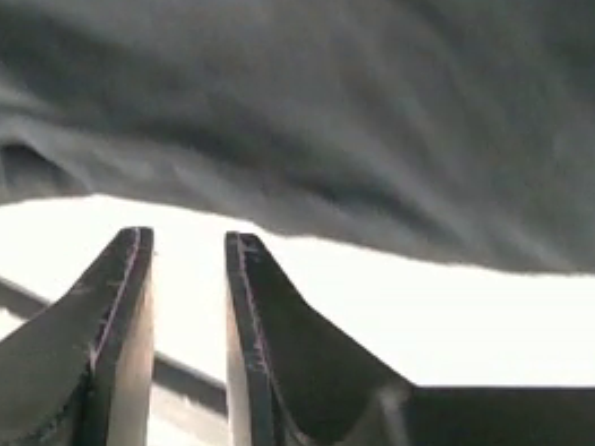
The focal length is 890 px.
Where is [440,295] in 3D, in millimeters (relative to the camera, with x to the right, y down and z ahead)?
(34, 17, 223)

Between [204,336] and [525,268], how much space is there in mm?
153

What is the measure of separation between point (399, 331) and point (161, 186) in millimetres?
80

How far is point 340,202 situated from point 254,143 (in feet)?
0.073

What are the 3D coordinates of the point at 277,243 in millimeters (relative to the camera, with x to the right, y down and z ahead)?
(-6, 5, 238)

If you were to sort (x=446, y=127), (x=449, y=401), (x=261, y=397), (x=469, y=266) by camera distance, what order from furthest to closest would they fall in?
(x=469, y=266), (x=446, y=127), (x=261, y=397), (x=449, y=401)

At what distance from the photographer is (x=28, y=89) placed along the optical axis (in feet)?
0.624

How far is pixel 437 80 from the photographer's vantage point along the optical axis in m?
0.160

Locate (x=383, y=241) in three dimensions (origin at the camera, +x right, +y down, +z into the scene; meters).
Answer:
(0.018, 0.004, 0.198)

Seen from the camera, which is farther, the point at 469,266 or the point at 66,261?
the point at 66,261

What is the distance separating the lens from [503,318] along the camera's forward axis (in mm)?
218

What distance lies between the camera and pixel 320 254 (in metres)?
0.233

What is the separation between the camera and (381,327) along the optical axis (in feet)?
0.816

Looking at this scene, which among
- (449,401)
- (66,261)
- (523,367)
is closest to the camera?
(449,401)

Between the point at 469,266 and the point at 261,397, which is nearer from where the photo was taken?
the point at 261,397

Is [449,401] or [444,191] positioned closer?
[449,401]

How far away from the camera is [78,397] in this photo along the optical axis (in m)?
0.075

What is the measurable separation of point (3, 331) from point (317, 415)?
38.2 centimetres

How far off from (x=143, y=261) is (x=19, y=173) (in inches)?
3.79

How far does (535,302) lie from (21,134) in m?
0.122

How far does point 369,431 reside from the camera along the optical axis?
41 millimetres

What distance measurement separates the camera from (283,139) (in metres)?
0.188

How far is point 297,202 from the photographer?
197mm
